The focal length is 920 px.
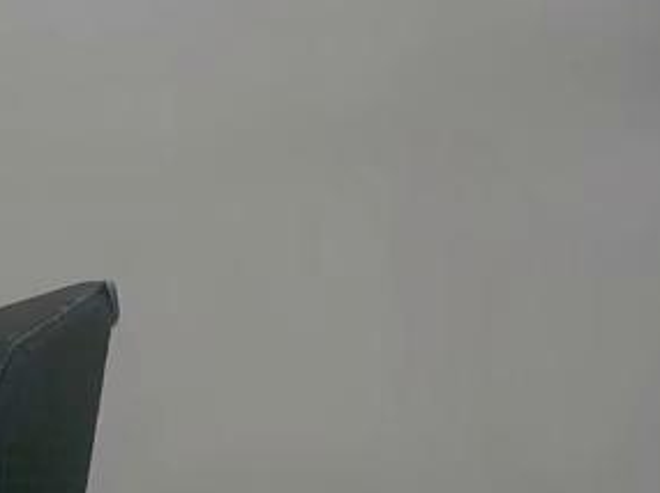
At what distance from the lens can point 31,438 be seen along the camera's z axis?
0.07m

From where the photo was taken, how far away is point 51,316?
84mm

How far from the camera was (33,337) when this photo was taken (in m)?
0.08

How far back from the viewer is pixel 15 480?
0.231 ft
